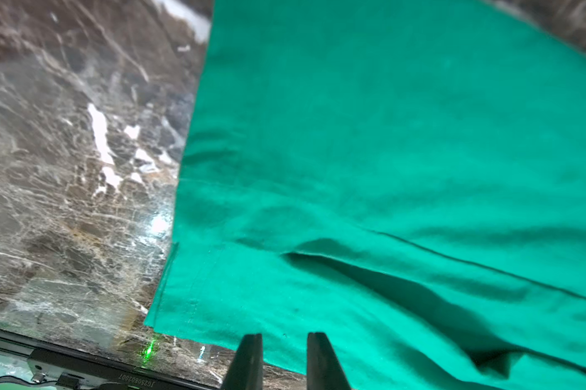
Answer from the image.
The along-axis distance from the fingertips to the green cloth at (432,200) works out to 4 cm.
